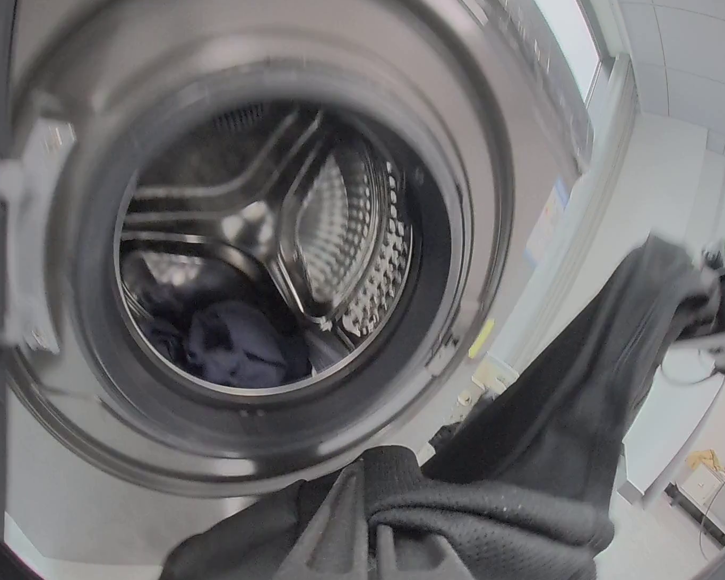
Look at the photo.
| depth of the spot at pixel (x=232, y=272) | 438 mm. |
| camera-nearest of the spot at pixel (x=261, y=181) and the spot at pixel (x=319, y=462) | The spot at pixel (x=319, y=462). |
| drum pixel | (x=250, y=263) |
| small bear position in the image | Small bear not visible. |
